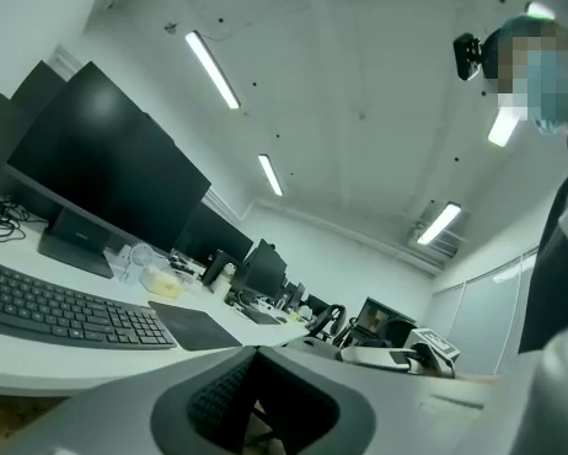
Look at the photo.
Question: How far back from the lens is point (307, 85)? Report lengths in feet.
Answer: 7.9 ft

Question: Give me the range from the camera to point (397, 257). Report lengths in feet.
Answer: 13.6 ft

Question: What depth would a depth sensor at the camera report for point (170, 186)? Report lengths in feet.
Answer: 1.7 ft

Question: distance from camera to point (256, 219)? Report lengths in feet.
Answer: 17.0 ft

